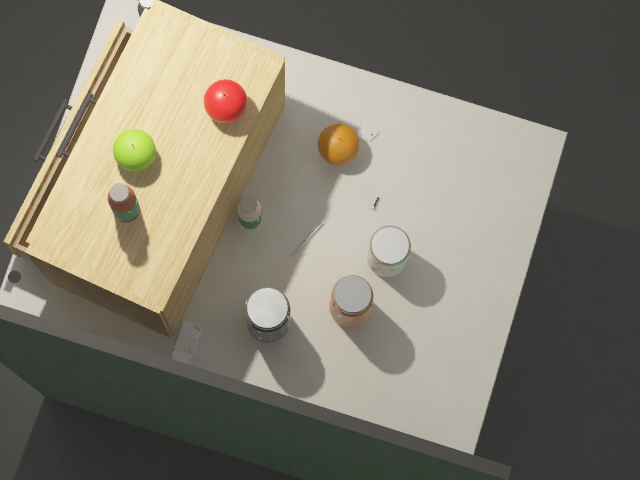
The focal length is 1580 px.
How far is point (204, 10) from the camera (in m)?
3.914
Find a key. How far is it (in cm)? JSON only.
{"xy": [367, 130], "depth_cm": 296.7}
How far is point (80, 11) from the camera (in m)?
3.907
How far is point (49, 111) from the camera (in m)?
3.851
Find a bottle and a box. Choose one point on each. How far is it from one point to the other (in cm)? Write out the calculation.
Bottle: at (123, 202), depth ≈ 254.6 cm
Box: at (187, 342), depth ≈ 280.8 cm
Offset across the image ≈ 25.5 cm
Depth offset = 280.8 - 254.6 = 26.2 cm
Total distance = √(offset across the image² + depth offset²) = √(25.5² + 26.2²) = 36.6 cm
